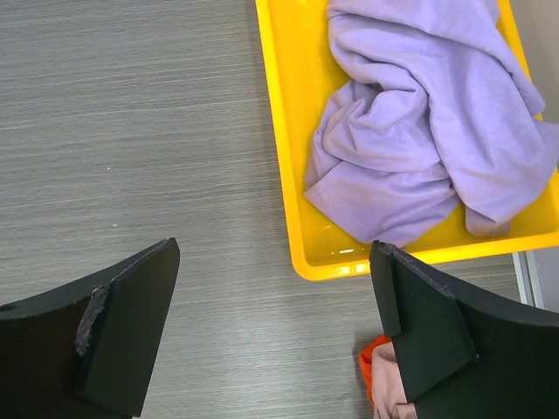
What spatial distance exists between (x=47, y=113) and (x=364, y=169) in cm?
36.0

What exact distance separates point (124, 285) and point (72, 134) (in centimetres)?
35.6

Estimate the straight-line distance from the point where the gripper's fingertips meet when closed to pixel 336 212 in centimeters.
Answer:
20.4

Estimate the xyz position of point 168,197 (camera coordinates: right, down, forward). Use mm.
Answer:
(-121, -12, 367)

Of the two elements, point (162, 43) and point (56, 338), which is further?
point (162, 43)

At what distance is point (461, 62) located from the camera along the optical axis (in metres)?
0.301

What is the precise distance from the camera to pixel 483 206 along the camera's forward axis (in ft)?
1.039

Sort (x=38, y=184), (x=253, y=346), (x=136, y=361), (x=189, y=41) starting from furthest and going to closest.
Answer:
(x=189, y=41) > (x=38, y=184) > (x=253, y=346) > (x=136, y=361)

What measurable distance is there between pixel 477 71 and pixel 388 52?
78mm

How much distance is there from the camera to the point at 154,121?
0.383m

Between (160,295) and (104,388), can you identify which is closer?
(104,388)

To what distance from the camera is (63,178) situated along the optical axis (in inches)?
14.68

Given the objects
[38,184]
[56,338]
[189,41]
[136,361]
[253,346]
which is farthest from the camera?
[189,41]

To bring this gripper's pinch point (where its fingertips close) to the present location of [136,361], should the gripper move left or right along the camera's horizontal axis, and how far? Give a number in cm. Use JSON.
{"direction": "left", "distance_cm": 4.3}

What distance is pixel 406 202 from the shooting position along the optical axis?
33.8 centimetres

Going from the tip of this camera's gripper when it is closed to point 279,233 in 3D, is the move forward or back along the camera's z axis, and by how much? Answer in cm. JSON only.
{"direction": "forward", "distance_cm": 21.0}

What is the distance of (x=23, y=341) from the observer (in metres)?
0.061

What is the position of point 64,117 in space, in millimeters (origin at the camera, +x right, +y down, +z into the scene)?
(-247, -105, 386)

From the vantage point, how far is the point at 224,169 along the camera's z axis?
37.2 centimetres

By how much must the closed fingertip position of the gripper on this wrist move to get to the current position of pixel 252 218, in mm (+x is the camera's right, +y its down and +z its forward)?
(-27, -8, 213)

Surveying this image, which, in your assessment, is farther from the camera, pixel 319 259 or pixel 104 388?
pixel 319 259

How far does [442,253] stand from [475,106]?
0.429 feet

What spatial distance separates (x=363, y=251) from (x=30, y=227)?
1.168 feet

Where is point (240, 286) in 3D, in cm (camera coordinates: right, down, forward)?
(-4.1, 7.9, 35.0)

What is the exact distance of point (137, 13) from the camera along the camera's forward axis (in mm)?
409

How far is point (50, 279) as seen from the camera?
0.354 metres

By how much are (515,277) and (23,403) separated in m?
0.409
